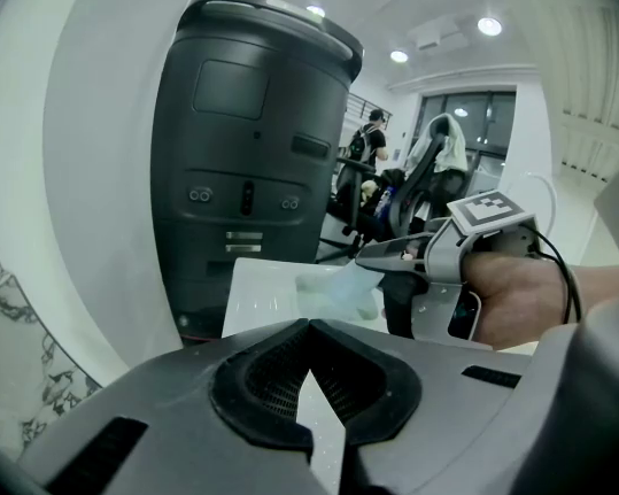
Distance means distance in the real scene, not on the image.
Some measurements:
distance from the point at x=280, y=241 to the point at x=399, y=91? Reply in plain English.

The point at x=280, y=241 and the point at x=399, y=91 are 761.3 centimetres apart.

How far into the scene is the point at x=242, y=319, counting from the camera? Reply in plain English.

The distance from the camera to the point at x=242, y=319 is 18.1 centimetres.

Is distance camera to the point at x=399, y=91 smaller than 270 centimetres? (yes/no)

No.

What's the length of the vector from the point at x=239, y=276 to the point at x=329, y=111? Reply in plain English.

The distance from the point at x=239, y=276 to the point at x=329, y=111 is 45.9 centimetres.

